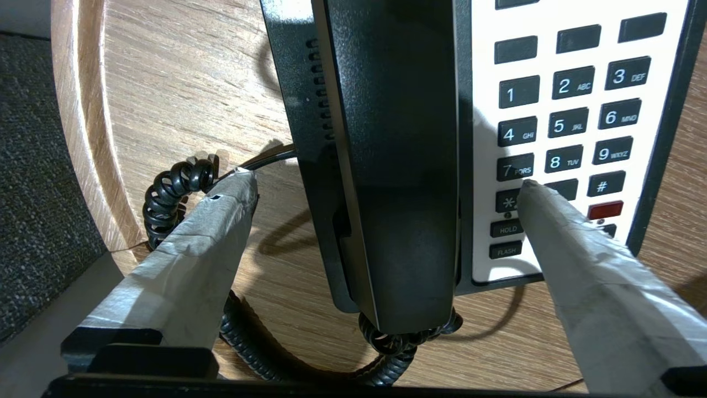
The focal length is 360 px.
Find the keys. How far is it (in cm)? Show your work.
Location: (569, 121)
Opposite edges: (548, 126), (587, 119)
Size in the image = √((587 − 548)² + (126 − 119)²) = 40 px
Real size ≈ 1.5 cm
Distance from the camera = focal length × real size / size in the image = 360 × 1.5 / 40 = 13.5 cm
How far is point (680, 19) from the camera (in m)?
0.12
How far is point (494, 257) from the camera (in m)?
0.16
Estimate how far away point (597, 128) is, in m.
0.14
